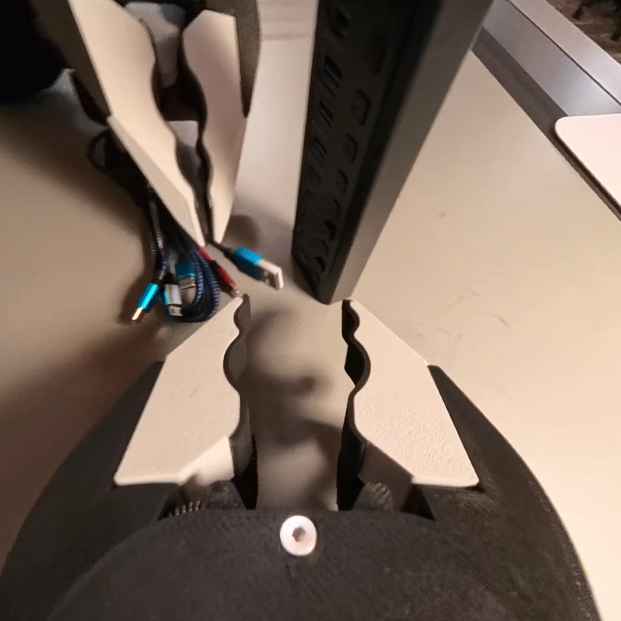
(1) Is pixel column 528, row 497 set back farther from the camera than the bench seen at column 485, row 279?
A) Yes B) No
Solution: B)
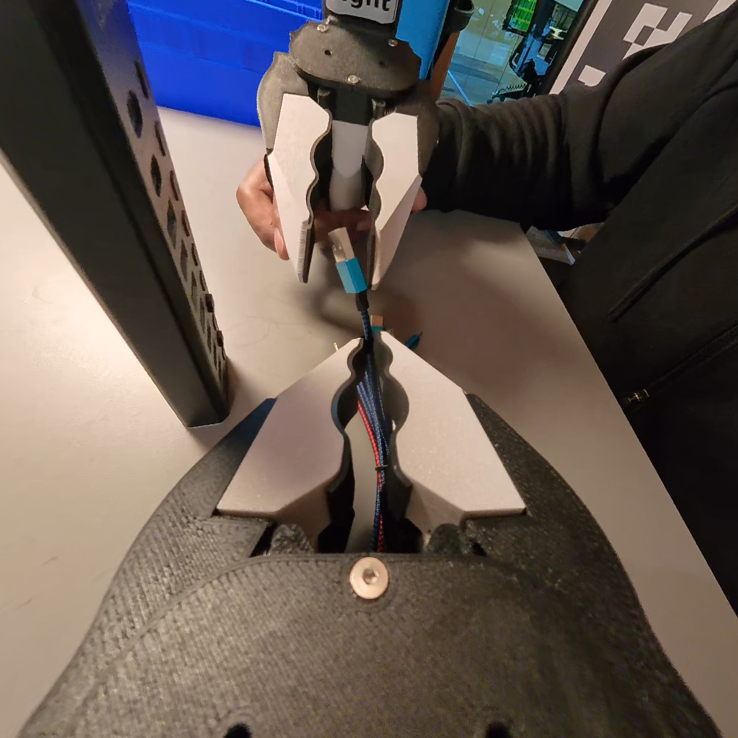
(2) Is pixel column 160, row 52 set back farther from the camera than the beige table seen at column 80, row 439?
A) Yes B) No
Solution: A)
